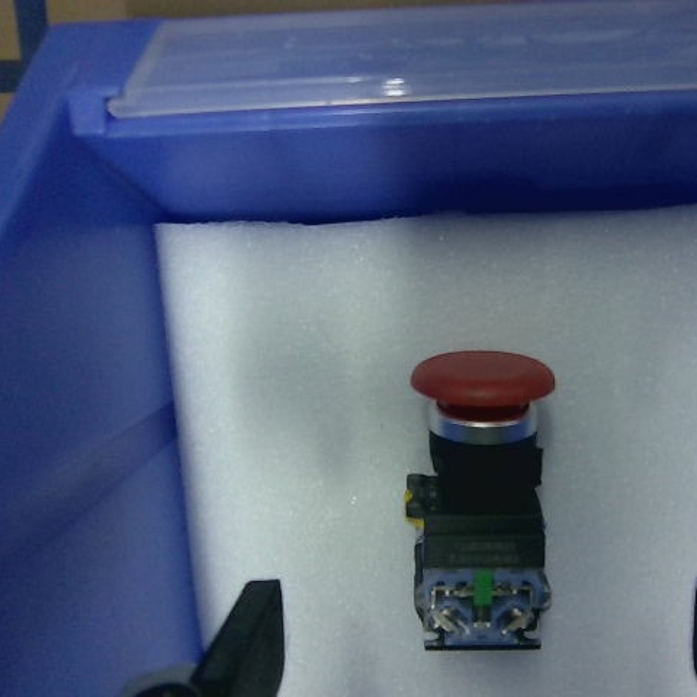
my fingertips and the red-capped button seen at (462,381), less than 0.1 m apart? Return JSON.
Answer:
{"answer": true}
